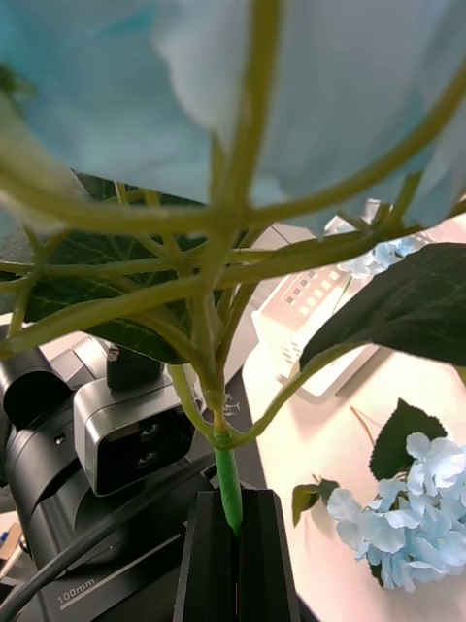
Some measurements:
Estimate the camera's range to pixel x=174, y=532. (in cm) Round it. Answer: The depth is 15 centimetres.
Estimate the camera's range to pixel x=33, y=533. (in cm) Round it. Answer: The depth is 18 centimetres.
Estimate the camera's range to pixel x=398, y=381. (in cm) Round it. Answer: The depth is 58 centimetres.
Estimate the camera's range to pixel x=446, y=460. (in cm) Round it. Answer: The depth is 38 centimetres.
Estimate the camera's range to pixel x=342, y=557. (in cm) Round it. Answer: The depth is 50 centimetres.
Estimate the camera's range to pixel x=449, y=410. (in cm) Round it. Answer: The depth is 48 centimetres.
